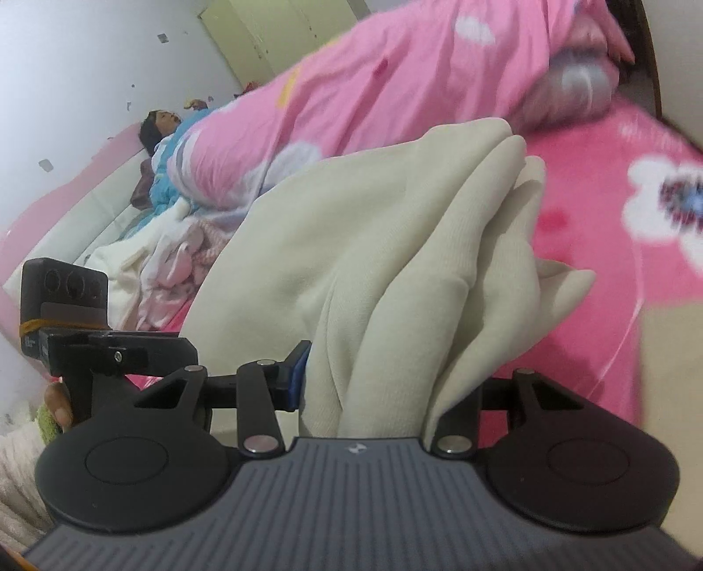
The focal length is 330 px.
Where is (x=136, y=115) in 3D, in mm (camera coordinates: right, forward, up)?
(-1264, 1415, 902)

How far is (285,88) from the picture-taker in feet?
1.715

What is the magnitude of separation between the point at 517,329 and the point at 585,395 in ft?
0.655

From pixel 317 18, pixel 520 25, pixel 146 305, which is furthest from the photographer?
pixel 317 18

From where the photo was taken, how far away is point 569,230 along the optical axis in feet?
1.100

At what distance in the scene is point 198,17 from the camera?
1.725 m

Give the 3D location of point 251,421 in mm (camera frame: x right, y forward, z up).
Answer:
(-23, 63, -32)

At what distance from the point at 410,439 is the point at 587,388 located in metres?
0.231

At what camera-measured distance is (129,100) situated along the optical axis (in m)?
1.372

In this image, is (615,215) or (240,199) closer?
(615,215)

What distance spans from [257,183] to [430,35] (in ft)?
1.325

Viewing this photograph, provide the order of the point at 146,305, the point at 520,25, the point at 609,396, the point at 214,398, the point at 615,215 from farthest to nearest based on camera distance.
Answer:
the point at 146,305 → the point at 520,25 → the point at 615,215 → the point at 609,396 → the point at 214,398

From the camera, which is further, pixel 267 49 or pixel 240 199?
pixel 267 49

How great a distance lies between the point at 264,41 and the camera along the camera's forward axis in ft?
5.810

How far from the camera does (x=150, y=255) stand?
2.060 ft

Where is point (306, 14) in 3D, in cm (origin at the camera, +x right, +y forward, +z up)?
(-32.5, 159.5, 164.0)

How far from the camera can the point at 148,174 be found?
1296mm

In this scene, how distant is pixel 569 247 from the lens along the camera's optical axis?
1.048 feet

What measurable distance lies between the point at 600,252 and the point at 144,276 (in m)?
0.795

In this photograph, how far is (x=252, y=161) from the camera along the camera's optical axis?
529mm

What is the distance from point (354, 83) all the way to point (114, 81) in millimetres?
1806

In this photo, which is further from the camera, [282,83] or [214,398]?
[282,83]

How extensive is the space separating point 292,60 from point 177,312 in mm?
1937
